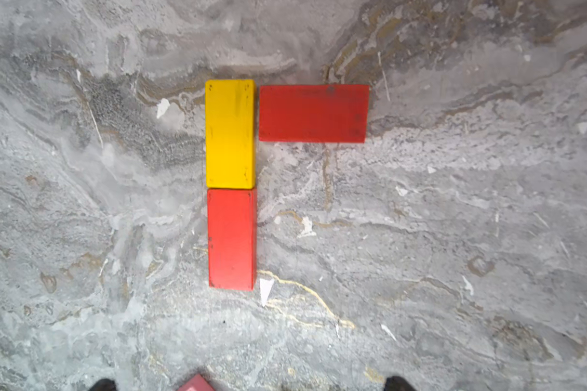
- width of the yellow brick near (230, 134): 3 cm
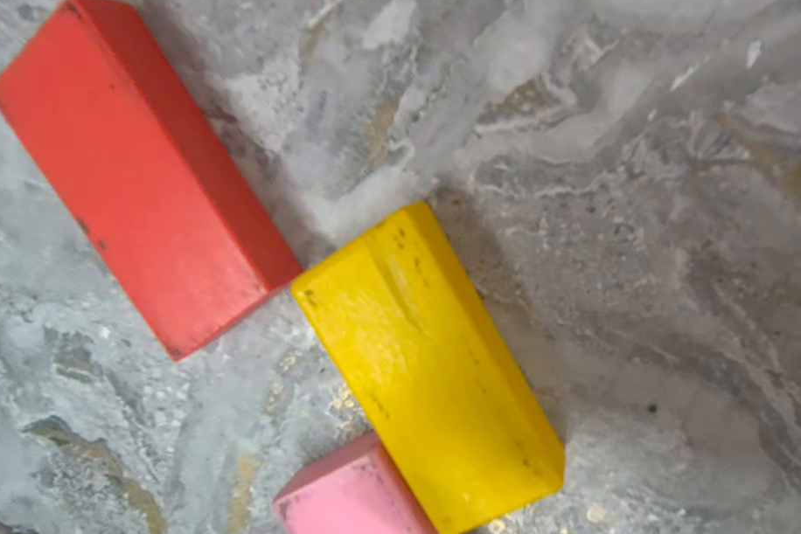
- width of the red block near (140, 176): 3 cm
